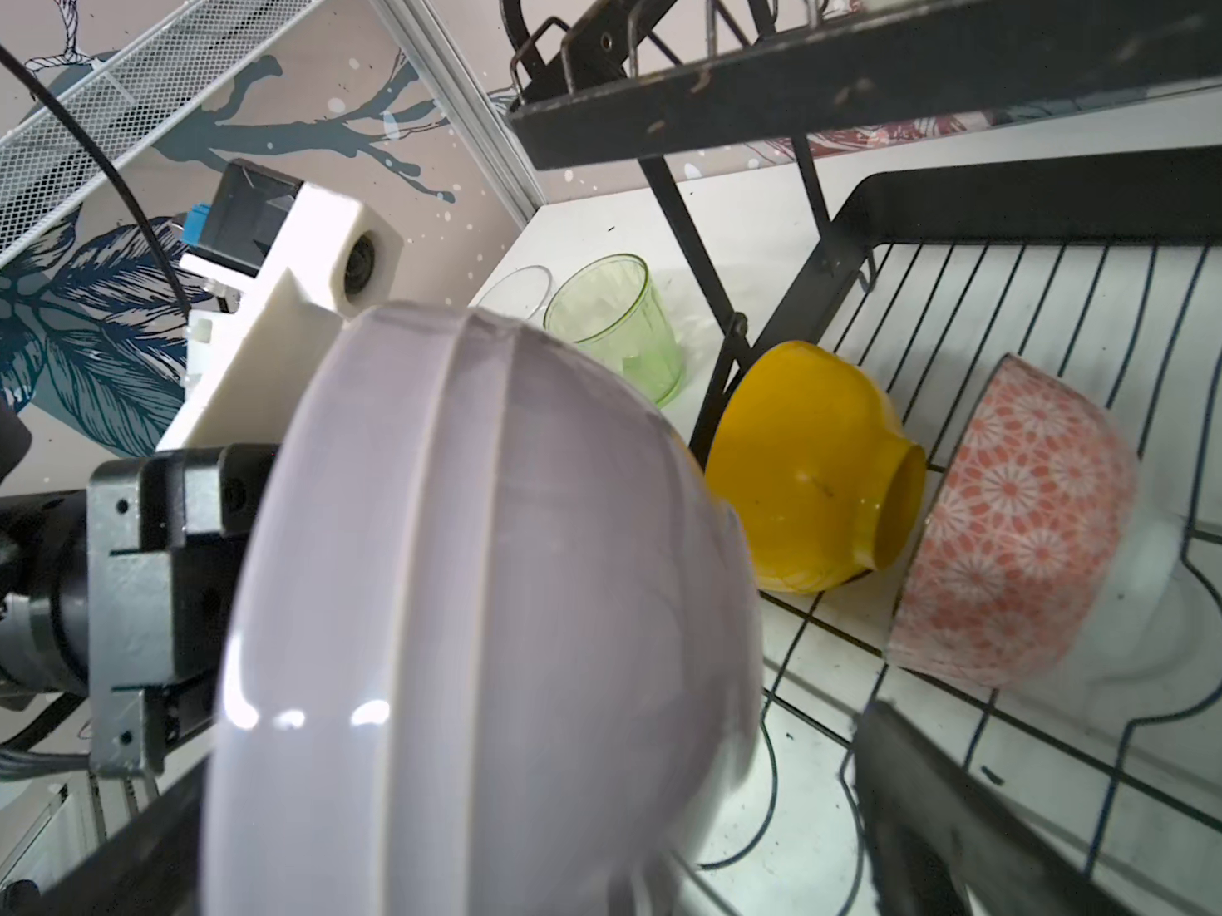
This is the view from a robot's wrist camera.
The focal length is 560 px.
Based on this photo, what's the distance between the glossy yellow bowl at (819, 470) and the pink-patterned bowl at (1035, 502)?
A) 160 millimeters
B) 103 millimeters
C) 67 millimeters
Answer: C)
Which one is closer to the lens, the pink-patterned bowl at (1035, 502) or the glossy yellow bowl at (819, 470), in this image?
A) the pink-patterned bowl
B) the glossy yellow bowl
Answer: A)
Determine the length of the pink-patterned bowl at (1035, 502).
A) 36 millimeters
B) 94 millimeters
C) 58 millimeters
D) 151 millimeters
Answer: B)
